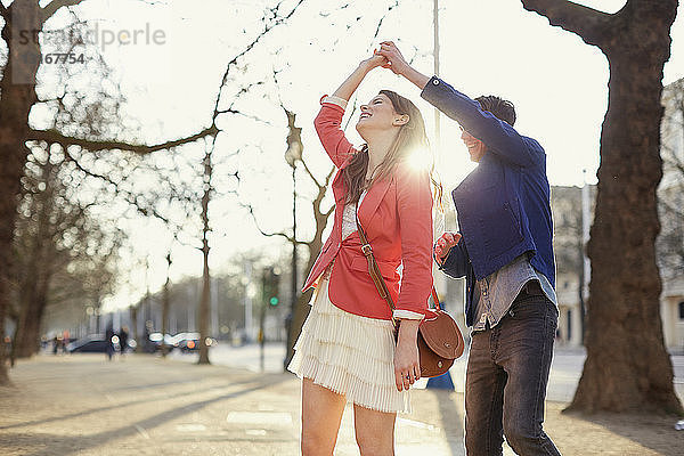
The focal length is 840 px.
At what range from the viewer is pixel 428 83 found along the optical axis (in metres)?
3.45

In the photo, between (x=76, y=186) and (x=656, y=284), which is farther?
(x=76, y=186)

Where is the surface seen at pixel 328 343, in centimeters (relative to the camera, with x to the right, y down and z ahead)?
(-5, 44, 319)

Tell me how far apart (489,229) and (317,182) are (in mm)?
19089

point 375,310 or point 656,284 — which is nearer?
point 375,310

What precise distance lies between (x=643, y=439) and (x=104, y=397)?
9023 mm

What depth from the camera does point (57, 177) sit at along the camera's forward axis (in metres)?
26.5

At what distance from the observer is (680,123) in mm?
29234

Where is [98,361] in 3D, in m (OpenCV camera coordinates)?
(-11.04, 6.08, 38.16)

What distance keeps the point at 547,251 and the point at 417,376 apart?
901 millimetres

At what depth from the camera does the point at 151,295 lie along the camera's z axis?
57688 millimetres

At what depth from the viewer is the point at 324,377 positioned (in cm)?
314

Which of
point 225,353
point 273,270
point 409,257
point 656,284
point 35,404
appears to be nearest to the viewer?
point 409,257

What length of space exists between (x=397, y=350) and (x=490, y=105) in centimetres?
136

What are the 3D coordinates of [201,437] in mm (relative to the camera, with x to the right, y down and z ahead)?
(-1320, 1961, 7887)

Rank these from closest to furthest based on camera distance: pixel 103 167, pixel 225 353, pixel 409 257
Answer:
pixel 409 257 < pixel 103 167 < pixel 225 353

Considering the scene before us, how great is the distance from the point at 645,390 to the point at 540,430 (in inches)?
246

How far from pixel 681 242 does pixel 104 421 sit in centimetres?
2998

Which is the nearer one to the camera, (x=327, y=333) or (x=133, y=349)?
(x=327, y=333)

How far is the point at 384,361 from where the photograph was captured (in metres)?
3.12

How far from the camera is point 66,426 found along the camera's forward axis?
8.64 meters

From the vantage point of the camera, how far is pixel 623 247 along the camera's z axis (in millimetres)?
9242

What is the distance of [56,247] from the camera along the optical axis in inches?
1430
